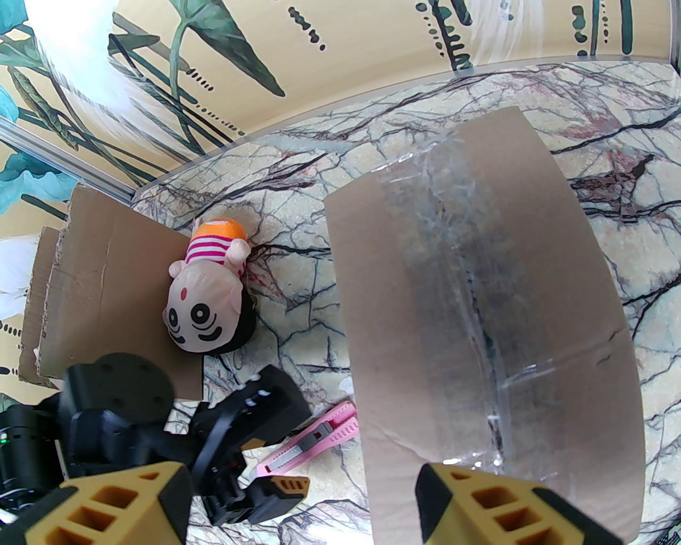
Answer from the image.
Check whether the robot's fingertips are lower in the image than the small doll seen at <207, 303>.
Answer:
Yes.
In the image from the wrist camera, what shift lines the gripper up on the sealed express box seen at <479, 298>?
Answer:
Move 71 mm right and 13 mm up to align with the sealed express box seen at <479, 298>.
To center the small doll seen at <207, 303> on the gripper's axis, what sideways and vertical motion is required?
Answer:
To center the small doll seen at <207, 303> on the tool axis, the gripper moves 105 mm left and 108 mm down.
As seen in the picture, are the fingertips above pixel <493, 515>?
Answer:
Yes.
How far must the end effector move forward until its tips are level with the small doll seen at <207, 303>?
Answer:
Approx. 254 mm.
